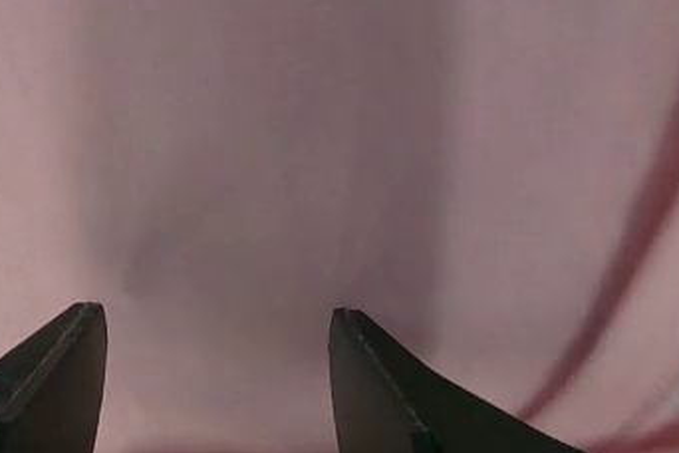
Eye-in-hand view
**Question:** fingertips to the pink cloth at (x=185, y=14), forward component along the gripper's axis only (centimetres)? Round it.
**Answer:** ~4 centimetres

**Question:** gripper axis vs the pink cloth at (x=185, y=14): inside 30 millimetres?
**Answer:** nope

